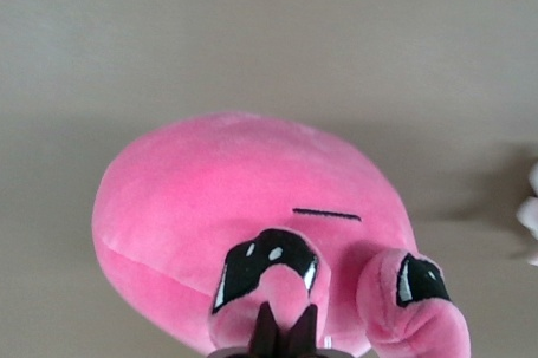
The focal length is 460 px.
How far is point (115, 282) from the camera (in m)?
0.201
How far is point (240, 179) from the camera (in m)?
0.209
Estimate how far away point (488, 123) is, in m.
0.571
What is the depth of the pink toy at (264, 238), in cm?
20.3
